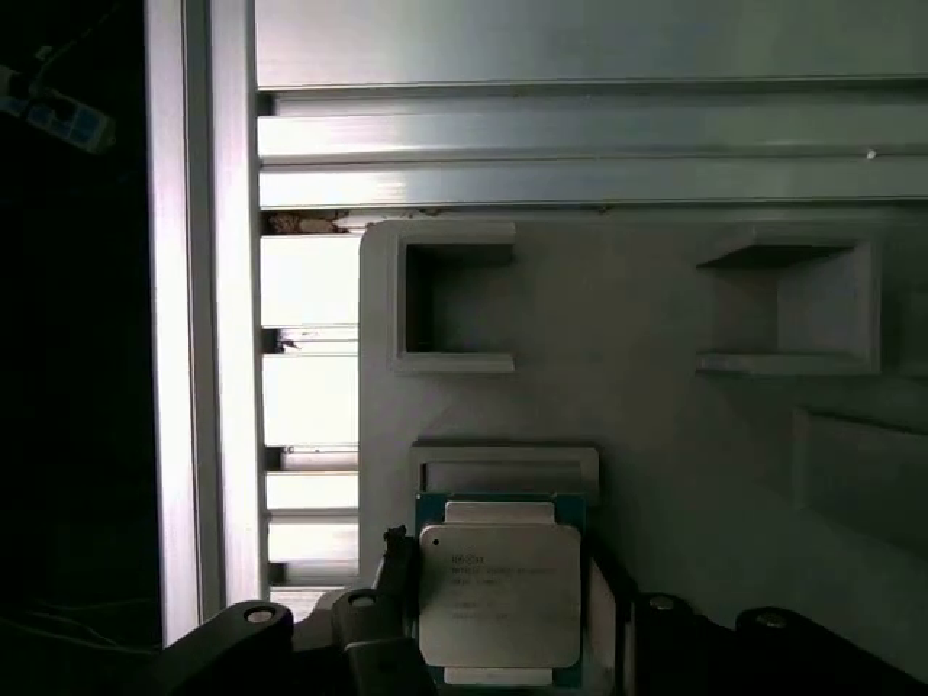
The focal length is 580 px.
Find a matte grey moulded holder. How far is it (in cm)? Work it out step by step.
Pixel: (793, 293)
Endpoints: (715, 301), (879, 301)
Apparent size = 879 − 715 = 164 px
Actual size ≈ 4.6 cm
Distance from the camera = focal length × actual size / apparent size = 580 × 4.6 / 164 = 16.3 cm
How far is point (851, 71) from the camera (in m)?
0.185
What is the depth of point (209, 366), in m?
0.195
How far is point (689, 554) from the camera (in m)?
0.184
